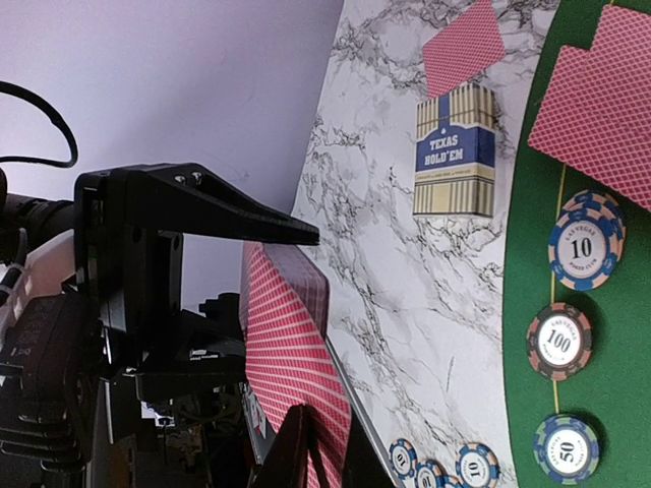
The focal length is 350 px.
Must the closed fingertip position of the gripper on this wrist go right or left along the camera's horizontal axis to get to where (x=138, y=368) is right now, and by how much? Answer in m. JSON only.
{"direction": "left", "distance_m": 0.083}

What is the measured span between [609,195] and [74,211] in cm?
24.2

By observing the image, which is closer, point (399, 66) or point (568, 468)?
point (568, 468)

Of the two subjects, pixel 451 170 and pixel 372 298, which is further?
pixel 372 298

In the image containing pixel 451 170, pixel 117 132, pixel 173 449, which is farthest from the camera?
pixel 173 449

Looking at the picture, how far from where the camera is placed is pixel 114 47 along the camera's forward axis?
0.411 m

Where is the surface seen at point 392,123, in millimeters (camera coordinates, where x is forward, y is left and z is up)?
(328, -74, 116)

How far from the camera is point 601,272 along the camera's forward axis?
125 mm

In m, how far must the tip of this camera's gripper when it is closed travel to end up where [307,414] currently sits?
0.008

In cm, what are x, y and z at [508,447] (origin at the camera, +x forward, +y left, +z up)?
(17.2, -12.0, -13.0)

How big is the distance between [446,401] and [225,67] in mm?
518

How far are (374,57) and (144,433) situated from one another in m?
3.644

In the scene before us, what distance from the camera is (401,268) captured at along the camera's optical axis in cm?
30.2

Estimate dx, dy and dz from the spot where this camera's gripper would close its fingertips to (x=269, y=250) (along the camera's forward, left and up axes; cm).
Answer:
(3.6, 1.9, 4.8)

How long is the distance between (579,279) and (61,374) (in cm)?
20.1

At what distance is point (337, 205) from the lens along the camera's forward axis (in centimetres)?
43.2

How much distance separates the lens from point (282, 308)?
108 millimetres

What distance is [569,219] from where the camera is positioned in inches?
5.66

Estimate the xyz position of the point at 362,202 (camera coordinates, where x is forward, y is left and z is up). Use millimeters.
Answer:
(374, -49, 42)

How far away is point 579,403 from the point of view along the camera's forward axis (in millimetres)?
134

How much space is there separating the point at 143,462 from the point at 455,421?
11.723 ft

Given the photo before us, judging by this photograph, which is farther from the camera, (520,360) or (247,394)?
(247,394)

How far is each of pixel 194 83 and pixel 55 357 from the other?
513 mm

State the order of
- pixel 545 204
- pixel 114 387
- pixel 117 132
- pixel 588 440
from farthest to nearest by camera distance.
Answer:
1. pixel 114 387
2. pixel 117 132
3. pixel 545 204
4. pixel 588 440

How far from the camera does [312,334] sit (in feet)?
0.296

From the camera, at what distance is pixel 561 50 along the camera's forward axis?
0.454ft

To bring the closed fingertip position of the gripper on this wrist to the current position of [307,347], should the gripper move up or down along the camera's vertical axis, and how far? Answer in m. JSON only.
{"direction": "up", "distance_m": 0.023}
